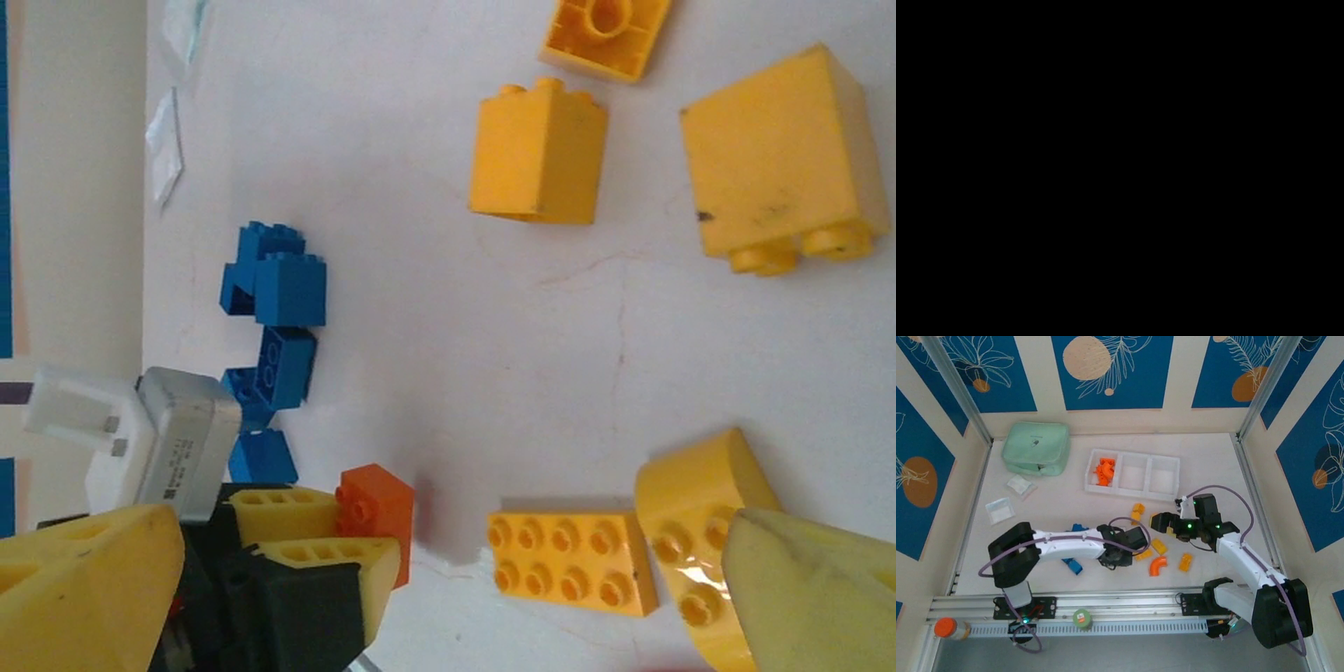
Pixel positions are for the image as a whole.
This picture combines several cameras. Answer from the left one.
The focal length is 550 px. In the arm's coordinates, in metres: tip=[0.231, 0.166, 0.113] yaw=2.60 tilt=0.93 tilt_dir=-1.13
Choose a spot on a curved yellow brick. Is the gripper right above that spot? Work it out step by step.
Curved yellow brick: pixel (700, 511)
Spot straight below the gripper: (693, 454)
Offset right in the image ≈ 0.006 m
Offset up in the image ≈ -0.014 m
Image right, in the arm's axes = (cos(yaw), sin(yaw)) = (cos(2.60), sin(2.60)) = (-0.857, 0.516)
Image up, in the arm's axes = (-sin(yaw), cos(yaw)) = (-0.516, -0.857)
Move = offset right × image right + offset up × image up = 0.006 × (-0.857, 0.516) + (-0.014) × (-0.516, -0.857) = (0.002, 0.015) m
Goal = tip + move = (0.231, 0.166) + (0.002, 0.015) = (0.233, 0.181) m
Length of the move = √(0.002² + 0.015²) = 0.015 m
Lined up (within 0.02 m)? 0.015 < 0.02, so yes
